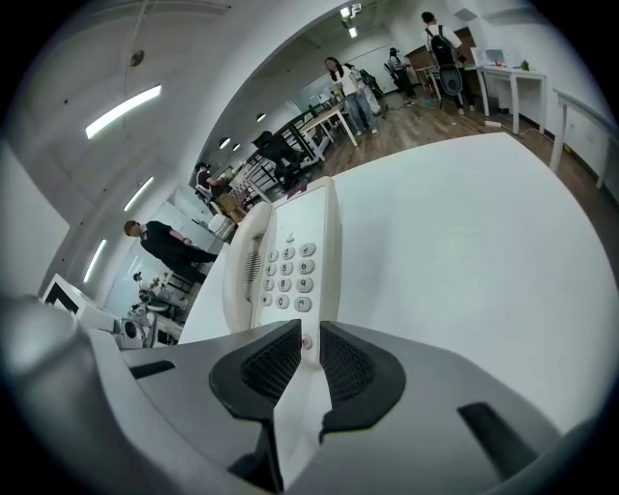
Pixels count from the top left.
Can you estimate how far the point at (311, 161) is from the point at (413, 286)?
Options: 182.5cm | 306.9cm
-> 306.9cm
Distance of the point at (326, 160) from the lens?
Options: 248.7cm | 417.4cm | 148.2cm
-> 248.7cm
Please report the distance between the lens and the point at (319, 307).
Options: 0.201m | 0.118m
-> 0.118m
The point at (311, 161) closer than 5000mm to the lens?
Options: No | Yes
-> Yes
